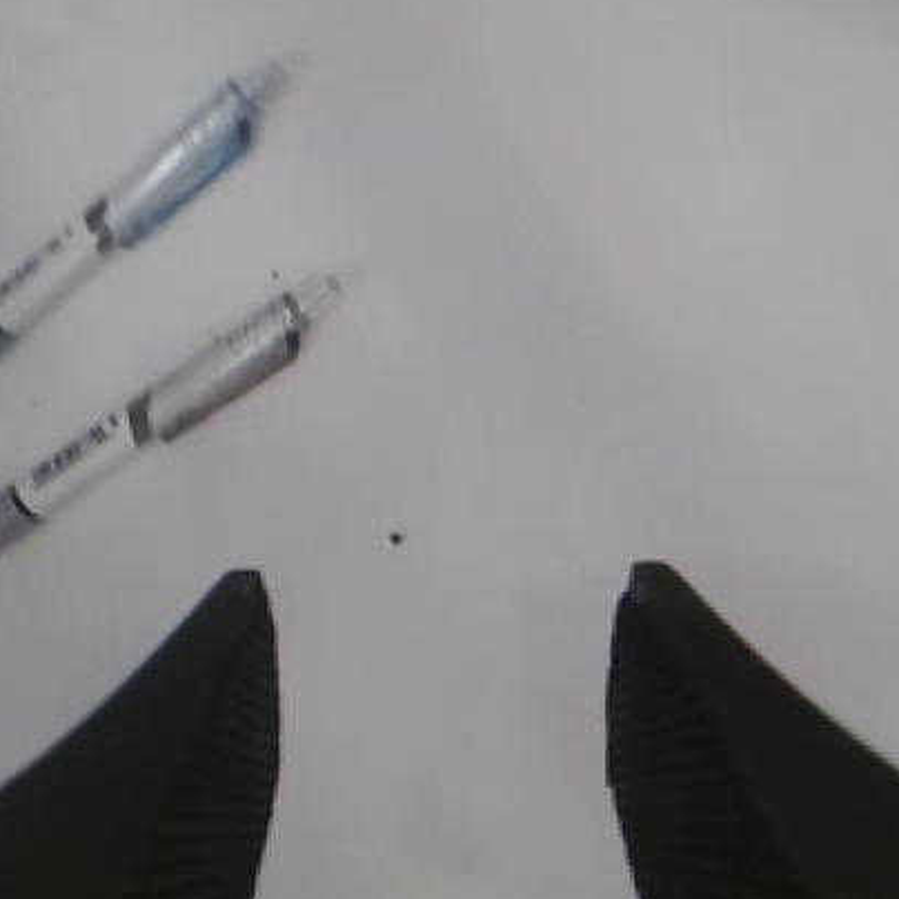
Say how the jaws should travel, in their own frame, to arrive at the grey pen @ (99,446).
left 8.1 cm, then down 5.5 cm, then forward 14.0 cm
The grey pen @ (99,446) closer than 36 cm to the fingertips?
yes
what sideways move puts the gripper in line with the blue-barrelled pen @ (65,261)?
left 8.9 cm
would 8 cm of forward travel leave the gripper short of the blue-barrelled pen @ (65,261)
yes
